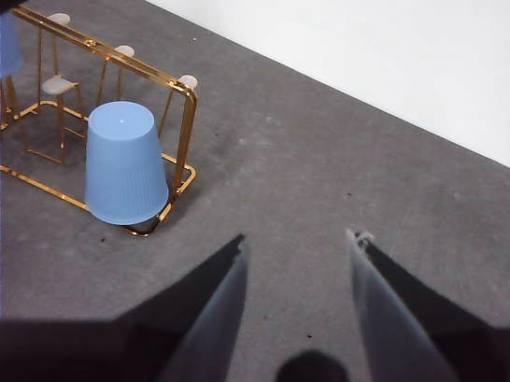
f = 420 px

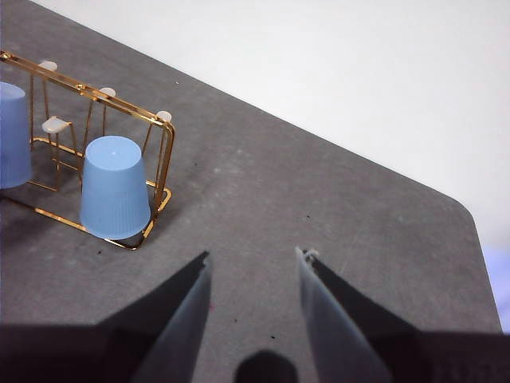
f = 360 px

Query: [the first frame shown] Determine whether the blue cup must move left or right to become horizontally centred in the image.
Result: right
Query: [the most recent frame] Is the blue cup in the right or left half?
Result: left
